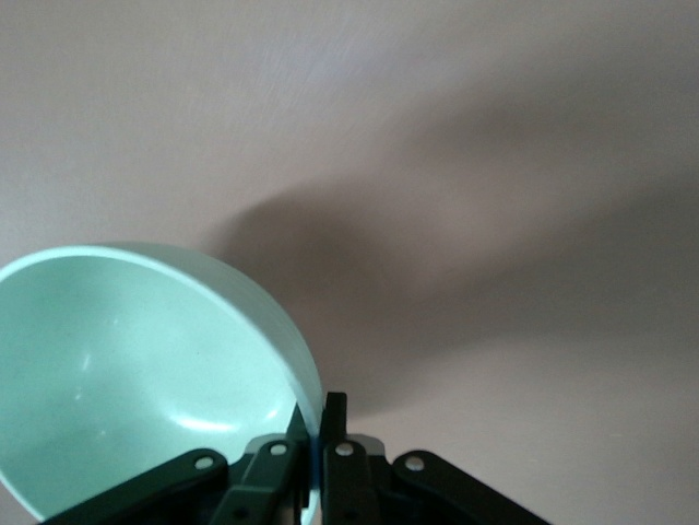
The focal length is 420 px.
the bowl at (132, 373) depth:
188 mm.
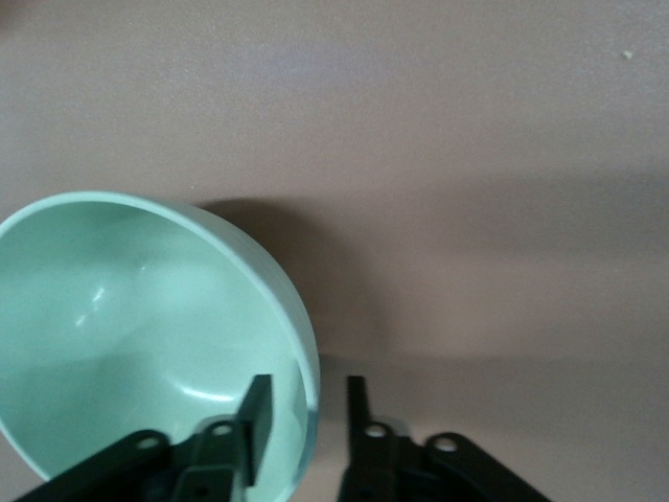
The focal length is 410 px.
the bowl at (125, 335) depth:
191 mm.
